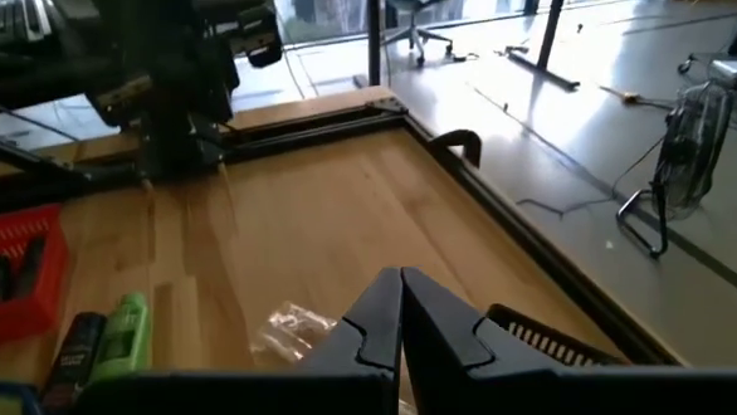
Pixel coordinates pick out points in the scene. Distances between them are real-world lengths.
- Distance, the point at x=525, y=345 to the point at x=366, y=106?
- 70.4 cm
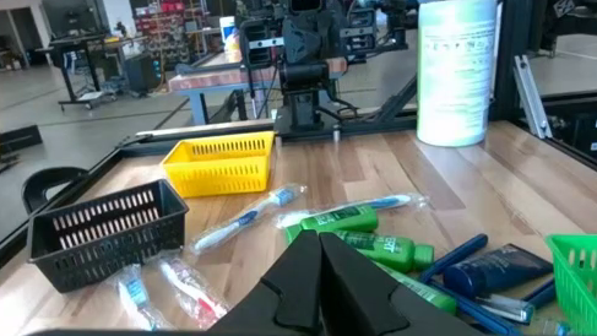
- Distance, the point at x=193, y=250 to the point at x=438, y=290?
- 25.8 cm
